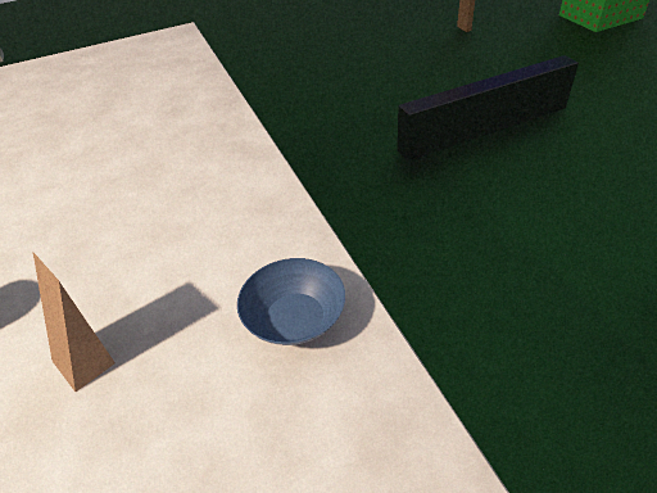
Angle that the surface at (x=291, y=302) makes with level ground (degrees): 0
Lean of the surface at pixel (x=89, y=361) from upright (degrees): 0
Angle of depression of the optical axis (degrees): 45
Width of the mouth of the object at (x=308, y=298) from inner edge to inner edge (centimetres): 11
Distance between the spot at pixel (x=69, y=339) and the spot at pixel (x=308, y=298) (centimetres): 23
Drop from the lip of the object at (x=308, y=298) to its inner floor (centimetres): 3
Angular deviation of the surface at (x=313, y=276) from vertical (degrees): 39
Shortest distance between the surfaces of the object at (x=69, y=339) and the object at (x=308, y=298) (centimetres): 13
